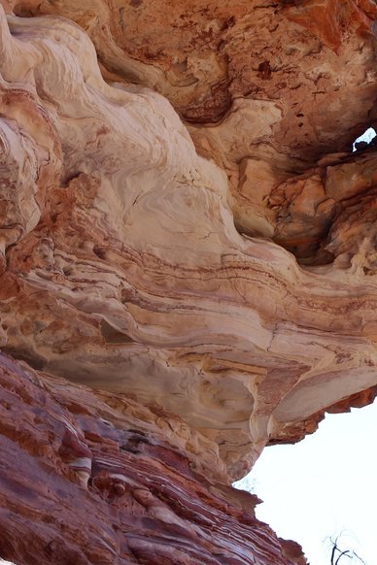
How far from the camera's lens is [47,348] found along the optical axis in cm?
1072

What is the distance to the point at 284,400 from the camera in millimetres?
13211

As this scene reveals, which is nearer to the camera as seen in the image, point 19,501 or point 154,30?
point 19,501

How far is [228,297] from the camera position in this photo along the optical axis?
461 inches

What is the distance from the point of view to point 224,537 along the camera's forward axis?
10176 mm

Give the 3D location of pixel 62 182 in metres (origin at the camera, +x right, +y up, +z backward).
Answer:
(-1.30, 1.04, -10.24)

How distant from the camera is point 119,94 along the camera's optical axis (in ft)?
34.0

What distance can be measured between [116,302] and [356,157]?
3732 millimetres

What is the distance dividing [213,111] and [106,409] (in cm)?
386

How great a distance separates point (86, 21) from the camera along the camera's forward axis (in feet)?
35.0

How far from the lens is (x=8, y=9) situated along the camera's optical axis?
32.0ft

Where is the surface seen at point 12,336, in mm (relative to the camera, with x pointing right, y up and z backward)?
(-1828, -558, -10335)

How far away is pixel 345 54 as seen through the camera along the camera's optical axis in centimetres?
1137

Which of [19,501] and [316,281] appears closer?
[19,501]

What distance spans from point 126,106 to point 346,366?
4668 millimetres

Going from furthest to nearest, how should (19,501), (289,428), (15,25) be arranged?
(289,428) > (15,25) > (19,501)

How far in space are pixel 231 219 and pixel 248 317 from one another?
46.4 inches

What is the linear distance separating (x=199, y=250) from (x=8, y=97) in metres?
3.48

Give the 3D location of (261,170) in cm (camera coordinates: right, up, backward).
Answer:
(93, 142, -1257)

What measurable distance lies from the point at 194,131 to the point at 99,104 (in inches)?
86.9

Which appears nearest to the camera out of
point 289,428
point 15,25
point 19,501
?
point 19,501

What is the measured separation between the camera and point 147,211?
36.2ft

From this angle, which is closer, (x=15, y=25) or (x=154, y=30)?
(x=15, y=25)
